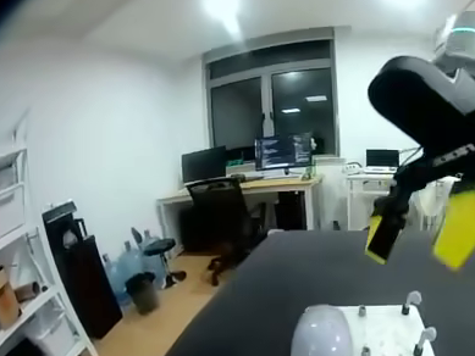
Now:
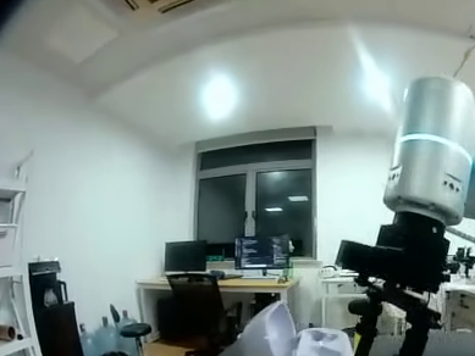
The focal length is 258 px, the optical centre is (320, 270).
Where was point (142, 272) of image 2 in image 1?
[160, 189]
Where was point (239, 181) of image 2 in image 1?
[254, 84]
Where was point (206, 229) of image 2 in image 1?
[223, 133]
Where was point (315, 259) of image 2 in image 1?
[338, 156]
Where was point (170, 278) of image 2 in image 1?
[190, 188]
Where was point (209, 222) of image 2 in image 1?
[225, 126]
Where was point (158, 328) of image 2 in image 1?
[181, 240]
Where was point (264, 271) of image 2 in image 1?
[286, 170]
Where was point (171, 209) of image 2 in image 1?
[184, 122]
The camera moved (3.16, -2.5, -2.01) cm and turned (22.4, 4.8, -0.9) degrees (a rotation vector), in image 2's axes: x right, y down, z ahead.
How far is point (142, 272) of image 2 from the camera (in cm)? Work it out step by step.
In image 1: (160, 189)
Lens distortion: too large to triangulate
Depth ≈ 229.0 cm
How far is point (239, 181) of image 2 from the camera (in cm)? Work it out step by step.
In image 1: (254, 84)
Lens distortion: too large to triangulate
Depth ≈ 301.6 cm
